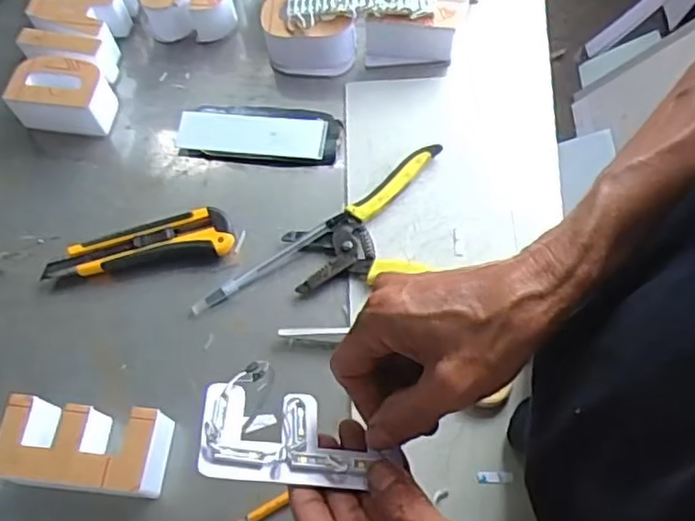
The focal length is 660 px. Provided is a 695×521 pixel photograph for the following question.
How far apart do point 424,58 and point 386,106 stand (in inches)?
2.47

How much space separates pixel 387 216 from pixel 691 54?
110.4 cm

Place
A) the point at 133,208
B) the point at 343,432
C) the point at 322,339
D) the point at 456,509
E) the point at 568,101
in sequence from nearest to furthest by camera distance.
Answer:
the point at 343,432 → the point at 456,509 → the point at 322,339 → the point at 133,208 → the point at 568,101

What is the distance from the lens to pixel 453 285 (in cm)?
32.7

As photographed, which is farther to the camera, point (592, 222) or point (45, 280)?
point (45, 280)

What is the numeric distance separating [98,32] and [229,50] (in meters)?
0.124

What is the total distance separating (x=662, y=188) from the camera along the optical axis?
0.334 m

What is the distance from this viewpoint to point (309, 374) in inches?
20.10

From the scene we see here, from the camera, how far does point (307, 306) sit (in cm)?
53.5

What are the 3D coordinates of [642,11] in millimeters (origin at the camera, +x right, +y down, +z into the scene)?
(673, -569, 1513)

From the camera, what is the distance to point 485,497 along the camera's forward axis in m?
0.463

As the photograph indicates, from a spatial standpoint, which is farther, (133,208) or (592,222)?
(133,208)

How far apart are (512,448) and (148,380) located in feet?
0.914

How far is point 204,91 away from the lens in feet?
2.098

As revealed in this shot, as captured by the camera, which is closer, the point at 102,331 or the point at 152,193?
the point at 102,331

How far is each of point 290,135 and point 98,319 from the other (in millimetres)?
230

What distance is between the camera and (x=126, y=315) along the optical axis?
0.542 metres

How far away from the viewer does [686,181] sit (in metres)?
0.336

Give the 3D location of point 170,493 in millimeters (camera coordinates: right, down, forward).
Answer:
(-127, 169, 478)

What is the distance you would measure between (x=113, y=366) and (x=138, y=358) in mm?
20

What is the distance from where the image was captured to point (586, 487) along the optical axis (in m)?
0.312

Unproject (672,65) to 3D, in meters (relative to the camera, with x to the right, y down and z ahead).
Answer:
(0.671, -0.402, 1.368)

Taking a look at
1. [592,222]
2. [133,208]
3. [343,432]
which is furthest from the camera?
[133,208]
